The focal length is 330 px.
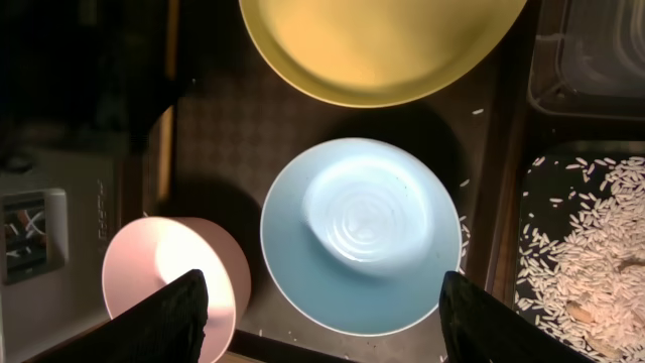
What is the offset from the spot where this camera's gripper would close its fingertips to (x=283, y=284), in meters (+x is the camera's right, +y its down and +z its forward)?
(-0.023, 0.033, 0.116)

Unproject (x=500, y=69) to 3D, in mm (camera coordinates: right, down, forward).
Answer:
(113, -69, 202)

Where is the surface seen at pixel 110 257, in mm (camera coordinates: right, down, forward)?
(-161, 60, 250)

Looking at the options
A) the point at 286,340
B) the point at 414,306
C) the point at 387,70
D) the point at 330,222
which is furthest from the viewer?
the point at 286,340

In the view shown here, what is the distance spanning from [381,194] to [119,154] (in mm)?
164

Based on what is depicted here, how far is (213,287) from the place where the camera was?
0.281 m

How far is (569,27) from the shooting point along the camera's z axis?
0.620 ft

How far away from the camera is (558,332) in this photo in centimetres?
20.9

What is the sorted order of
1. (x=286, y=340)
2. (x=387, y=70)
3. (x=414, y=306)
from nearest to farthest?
(x=414, y=306), (x=387, y=70), (x=286, y=340)

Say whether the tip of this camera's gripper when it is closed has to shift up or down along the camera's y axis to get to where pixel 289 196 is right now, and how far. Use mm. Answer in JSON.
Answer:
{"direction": "up", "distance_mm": 24}

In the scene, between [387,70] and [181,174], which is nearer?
[387,70]

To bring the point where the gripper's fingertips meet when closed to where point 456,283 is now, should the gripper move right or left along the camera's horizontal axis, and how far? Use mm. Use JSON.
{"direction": "right", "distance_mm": 36}

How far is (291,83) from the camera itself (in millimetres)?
220

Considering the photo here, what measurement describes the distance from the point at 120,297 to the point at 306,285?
160 millimetres

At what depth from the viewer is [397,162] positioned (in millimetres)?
209

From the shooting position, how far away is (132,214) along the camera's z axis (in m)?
0.293

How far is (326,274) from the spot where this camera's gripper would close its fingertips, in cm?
14.7

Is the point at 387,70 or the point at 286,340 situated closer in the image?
the point at 387,70

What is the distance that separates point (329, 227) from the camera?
9.64 inches

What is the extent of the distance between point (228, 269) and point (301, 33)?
174 millimetres

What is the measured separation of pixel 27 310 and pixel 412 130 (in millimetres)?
300

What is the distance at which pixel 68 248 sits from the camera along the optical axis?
0.830 ft

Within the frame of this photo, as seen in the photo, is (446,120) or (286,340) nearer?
(446,120)

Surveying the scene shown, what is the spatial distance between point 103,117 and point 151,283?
174 mm

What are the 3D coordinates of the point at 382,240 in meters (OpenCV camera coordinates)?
(0.045, 0.043, 0.234)

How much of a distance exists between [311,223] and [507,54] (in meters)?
0.170

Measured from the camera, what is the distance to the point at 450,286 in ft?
0.288
